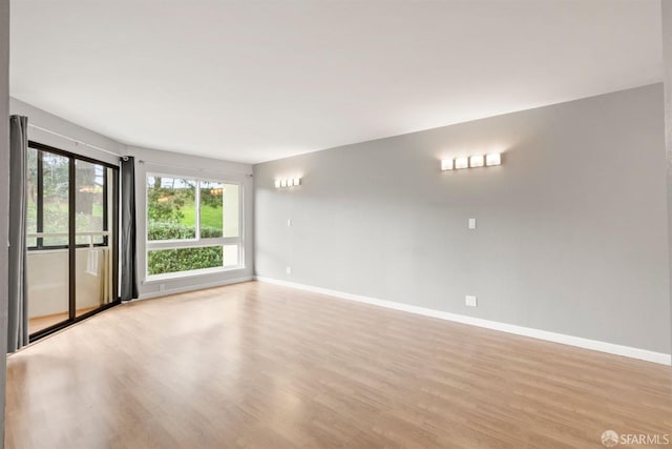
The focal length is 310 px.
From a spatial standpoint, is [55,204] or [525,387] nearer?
[525,387]

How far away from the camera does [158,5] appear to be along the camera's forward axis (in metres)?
1.87

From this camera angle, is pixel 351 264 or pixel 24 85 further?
pixel 351 264

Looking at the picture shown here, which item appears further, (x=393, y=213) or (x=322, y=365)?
(x=393, y=213)

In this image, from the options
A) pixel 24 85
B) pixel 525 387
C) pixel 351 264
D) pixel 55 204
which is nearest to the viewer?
pixel 525 387

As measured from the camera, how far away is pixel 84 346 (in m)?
3.32

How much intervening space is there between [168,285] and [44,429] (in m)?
3.83

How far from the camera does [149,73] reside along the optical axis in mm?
2693

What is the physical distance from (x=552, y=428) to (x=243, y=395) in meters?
2.15

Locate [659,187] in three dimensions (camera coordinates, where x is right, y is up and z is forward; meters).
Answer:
(3.05, 0.35, 2.88)

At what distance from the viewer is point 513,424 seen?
2.02m

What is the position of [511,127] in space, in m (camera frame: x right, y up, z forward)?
(2.12, 1.16, 3.68)

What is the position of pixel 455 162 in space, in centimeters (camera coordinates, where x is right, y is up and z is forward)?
(159, 82, 407)

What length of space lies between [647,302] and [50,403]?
5.20m

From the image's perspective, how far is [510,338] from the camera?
3.53 metres

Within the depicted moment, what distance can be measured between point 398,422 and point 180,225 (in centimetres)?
531

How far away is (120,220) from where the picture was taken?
16.4ft

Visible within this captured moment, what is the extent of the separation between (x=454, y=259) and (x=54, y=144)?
5.26 meters

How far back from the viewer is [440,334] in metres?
3.62

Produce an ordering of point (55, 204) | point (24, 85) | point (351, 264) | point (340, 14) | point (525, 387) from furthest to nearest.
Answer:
point (351, 264), point (55, 204), point (24, 85), point (525, 387), point (340, 14)

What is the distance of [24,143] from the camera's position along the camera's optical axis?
317 cm

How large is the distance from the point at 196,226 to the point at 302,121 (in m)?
3.37

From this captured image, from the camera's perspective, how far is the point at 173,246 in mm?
5762
